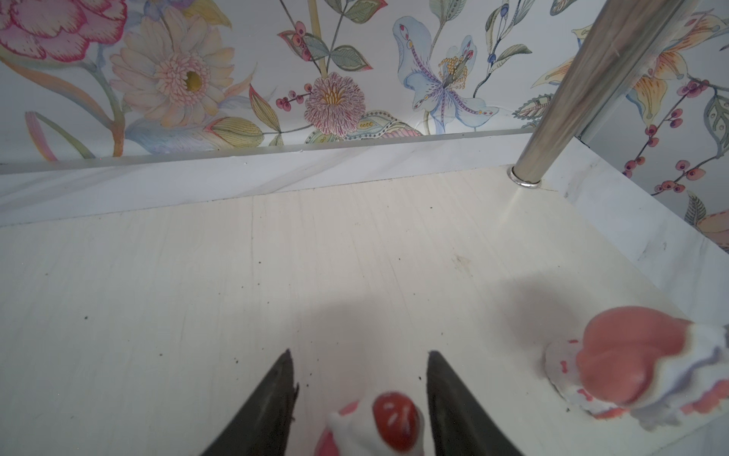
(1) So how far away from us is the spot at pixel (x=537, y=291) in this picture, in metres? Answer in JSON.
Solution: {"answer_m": 0.168}
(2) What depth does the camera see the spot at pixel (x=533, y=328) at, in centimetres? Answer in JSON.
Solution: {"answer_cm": 15.2}
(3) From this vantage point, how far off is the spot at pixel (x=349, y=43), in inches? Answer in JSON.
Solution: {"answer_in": 13.1}
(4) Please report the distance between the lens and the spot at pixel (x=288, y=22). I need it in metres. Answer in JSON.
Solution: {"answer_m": 0.300}
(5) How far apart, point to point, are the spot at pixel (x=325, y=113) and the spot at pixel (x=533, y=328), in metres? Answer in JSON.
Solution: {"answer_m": 0.347}
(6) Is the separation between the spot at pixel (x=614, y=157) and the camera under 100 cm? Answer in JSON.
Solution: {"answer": true}
